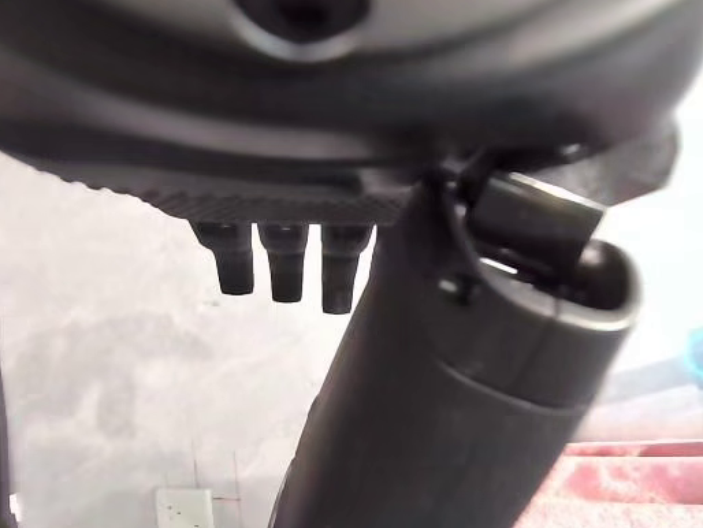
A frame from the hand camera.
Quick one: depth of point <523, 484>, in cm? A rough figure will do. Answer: Seen from the camera, point <523, 484> lies at a depth of 6 cm.
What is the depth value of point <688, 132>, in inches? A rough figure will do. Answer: Point <688, 132> lies at roughly 16 in from the camera.
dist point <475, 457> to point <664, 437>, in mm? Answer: The 3D distance between point <475, 457> and point <664, 437> comes to 430 mm.
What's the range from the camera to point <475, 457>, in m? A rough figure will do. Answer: In this image, the depth of point <475, 457> is roughly 0.06 m.
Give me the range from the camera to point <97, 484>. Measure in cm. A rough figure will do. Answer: The depth of point <97, 484> is 62 cm.
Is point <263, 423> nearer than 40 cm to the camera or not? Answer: nope
